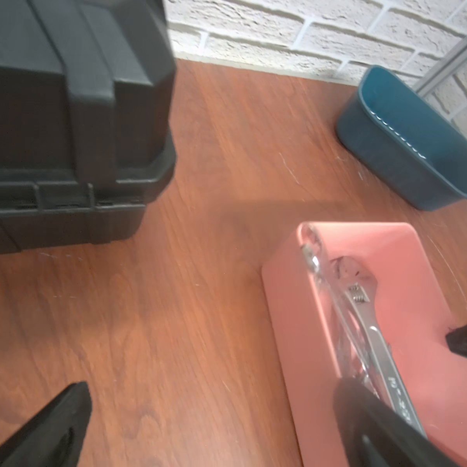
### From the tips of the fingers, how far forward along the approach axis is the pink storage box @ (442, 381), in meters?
Approx. 0.104 m.

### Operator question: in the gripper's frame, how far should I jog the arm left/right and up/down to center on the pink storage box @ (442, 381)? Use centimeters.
22.1 cm right / 14.5 cm down.

